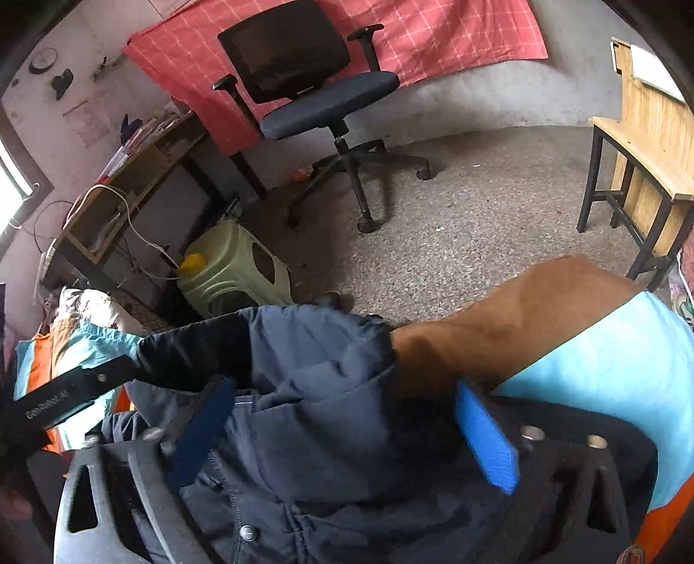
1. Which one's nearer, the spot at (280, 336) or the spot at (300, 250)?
The spot at (280, 336)
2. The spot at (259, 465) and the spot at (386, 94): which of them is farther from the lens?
The spot at (386, 94)
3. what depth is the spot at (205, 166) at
1286 millimeters
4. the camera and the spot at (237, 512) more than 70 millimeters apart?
Yes
